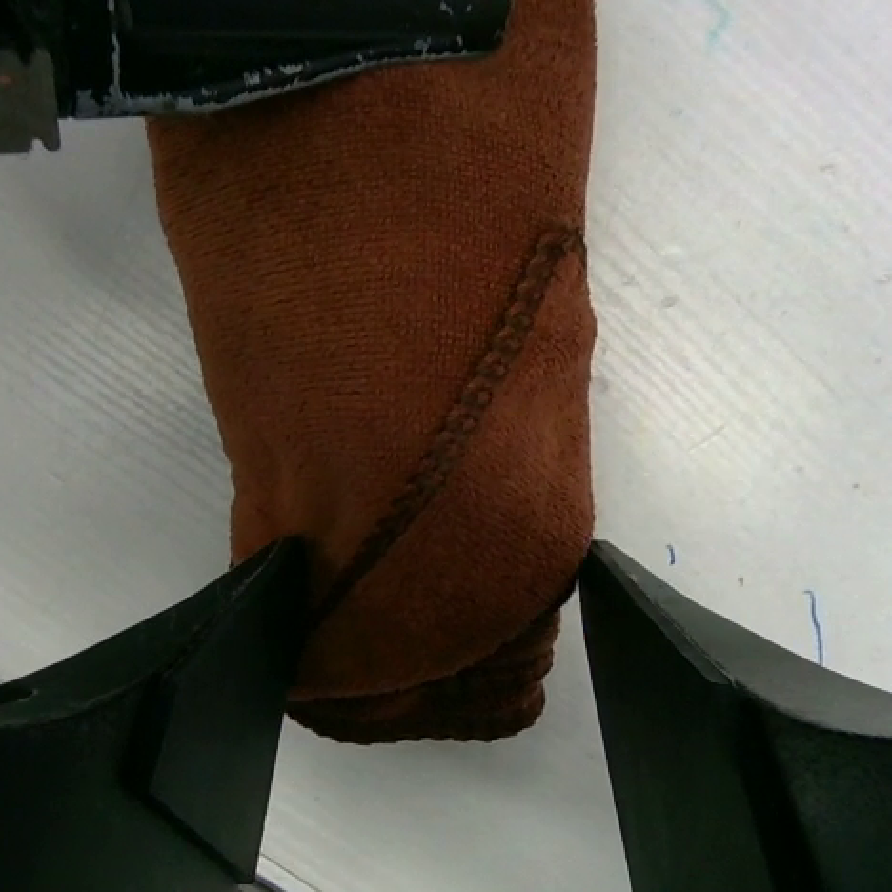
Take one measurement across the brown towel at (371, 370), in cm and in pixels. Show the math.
Physical size ≈ 12.1 cm
Opposite edges: (371, 73), (371, 742)
Size in the image = 742 - 73 = 669 px
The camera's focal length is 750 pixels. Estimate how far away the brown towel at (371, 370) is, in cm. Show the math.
Distance from the camera = focal length · physical size / size in the image = 750 · 12.1 / 669 = 13.6 cm
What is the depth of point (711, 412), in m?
0.181
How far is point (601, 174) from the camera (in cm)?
17.1
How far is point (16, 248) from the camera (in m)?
0.167
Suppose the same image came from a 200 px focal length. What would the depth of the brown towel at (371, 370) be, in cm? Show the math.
Distance from the camera = focal length · physical size / size in the image = 200 · 12.1 / 669 = 3.6 cm
